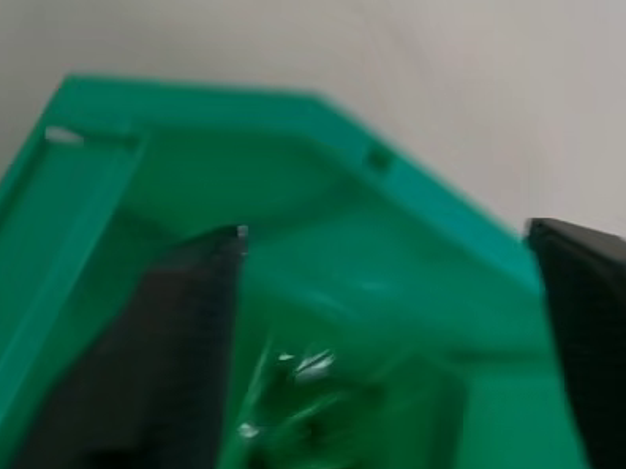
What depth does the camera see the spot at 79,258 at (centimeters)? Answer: The spot at 79,258 sits about 11.2 centimetres away.
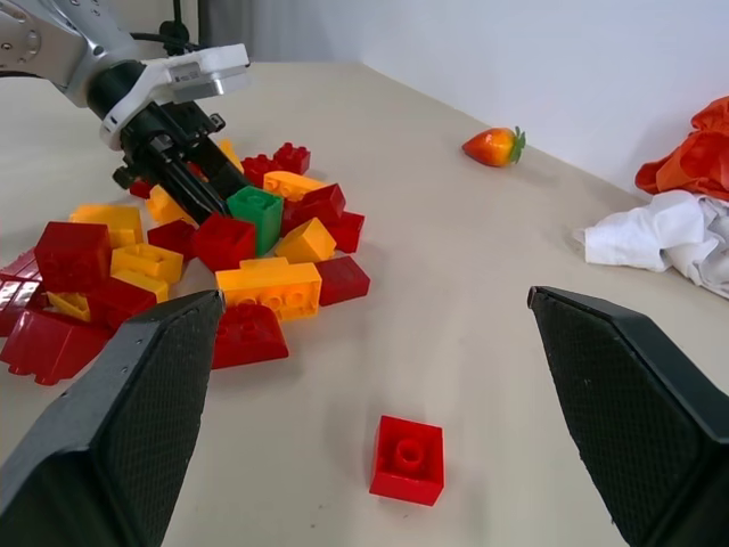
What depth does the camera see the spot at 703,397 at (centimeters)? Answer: The spot at 703,397 sits about 6.2 centimetres away.
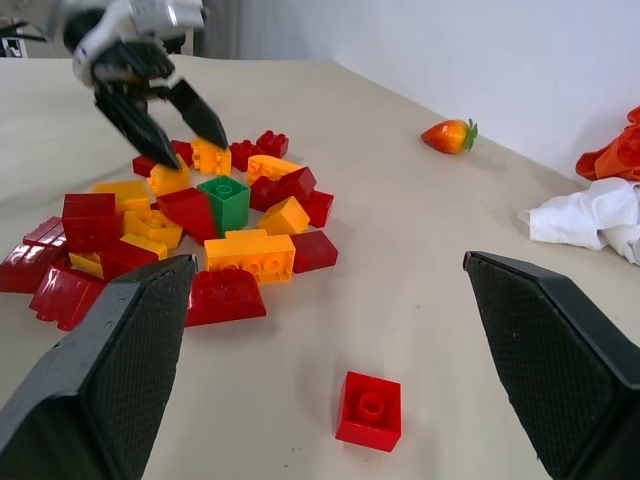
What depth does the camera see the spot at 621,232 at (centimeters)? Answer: The spot at 621,232 sits about 42.1 centimetres away.
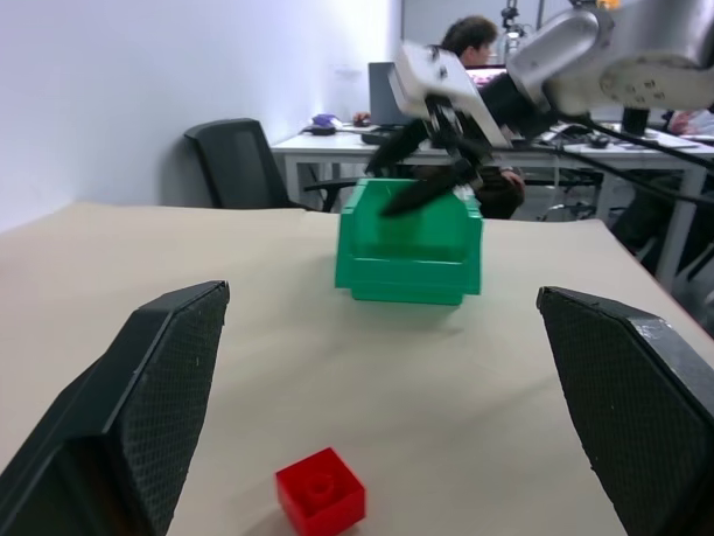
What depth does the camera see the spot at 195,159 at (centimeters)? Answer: The spot at 195,159 sits about 98.5 centimetres away.
